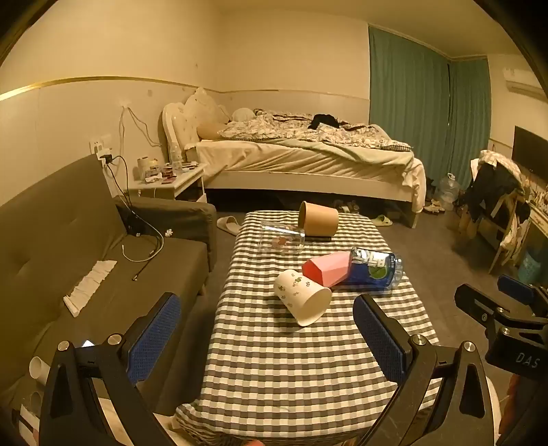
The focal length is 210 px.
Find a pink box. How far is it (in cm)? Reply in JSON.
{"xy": [328, 270], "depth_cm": 35.0}
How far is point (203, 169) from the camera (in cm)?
143.4
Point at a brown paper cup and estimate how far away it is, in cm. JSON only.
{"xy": [318, 220], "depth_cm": 49.1}
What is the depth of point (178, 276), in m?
0.70
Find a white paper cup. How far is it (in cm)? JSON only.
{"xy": [307, 299], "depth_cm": 28.6}
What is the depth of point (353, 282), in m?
0.40
